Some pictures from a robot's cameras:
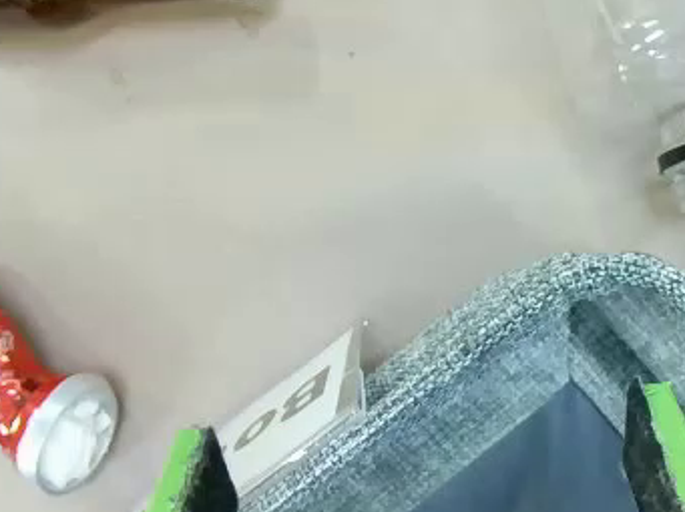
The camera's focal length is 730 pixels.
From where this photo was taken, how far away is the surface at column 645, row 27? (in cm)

Depth: 18.5 cm.

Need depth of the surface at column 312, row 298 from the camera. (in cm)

Looks like 25.9 cm.

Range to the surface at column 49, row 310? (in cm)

The surface at column 49, row 310 sits about 28.2 cm away.

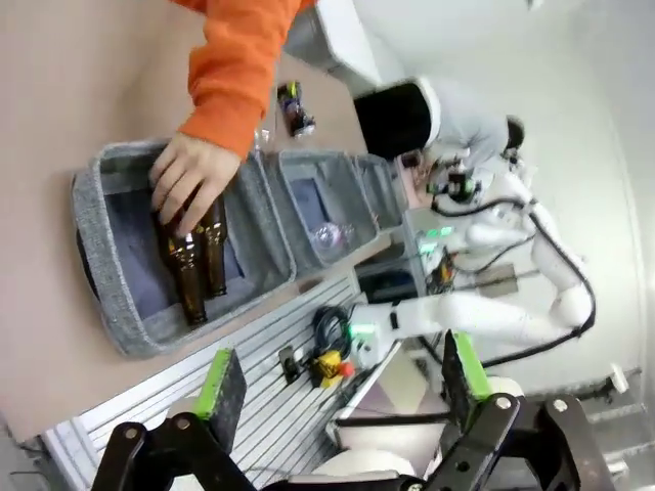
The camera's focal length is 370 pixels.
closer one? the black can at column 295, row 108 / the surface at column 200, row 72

The surface at column 200, row 72 is the nearer one.

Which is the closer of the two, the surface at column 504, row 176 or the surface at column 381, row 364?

Going with the surface at column 504, row 176.

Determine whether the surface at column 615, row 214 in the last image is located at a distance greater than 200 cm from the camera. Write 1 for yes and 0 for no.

1

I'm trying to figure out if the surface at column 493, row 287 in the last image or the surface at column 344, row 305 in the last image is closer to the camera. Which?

I'd say the surface at column 344, row 305 in the last image.

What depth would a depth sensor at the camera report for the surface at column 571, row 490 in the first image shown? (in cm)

About 23.0 cm.

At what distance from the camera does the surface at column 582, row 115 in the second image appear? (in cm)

The depth is 267.8 cm.

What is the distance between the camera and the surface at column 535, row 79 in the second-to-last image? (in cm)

Approximately 24.6 cm.

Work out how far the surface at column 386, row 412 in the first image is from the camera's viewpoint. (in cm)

The surface at column 386, row 412 in the first image sits about 17.8 cm away.

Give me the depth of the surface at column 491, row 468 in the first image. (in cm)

23.7 cm, roughly.

